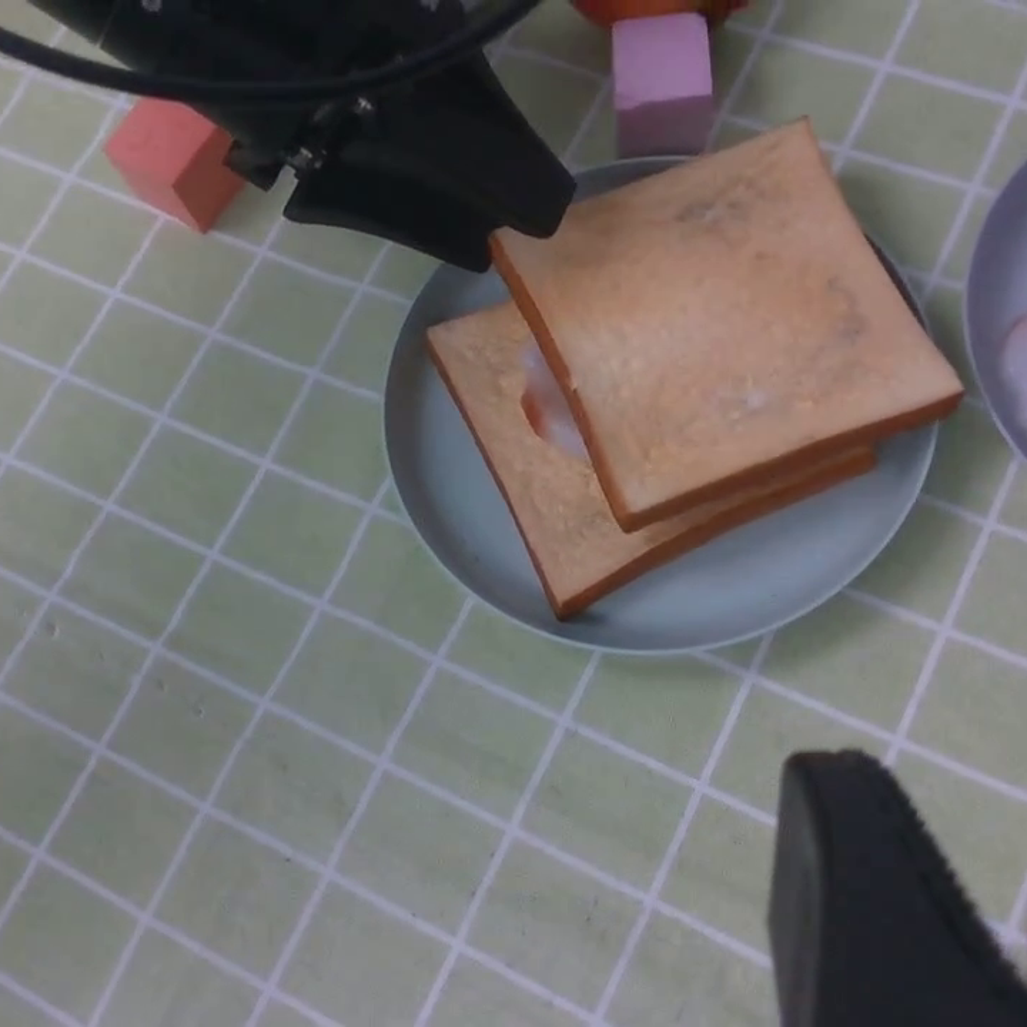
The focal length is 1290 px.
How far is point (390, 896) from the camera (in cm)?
41.7
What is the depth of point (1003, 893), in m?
0.383
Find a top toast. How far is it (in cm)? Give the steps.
Position in the image: (739, 351)
Opposite edges: (560, 382), (882, 264)
Apparent size = √((882 − 560)² + (382 − 264)²) = 343 px
Real size ≈ 10.9 cm
Distance = focal length × real size ÷ apparent size = 1290 × 10.9 ÷ 343 = 41.0 cm
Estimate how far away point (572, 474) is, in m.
0.437
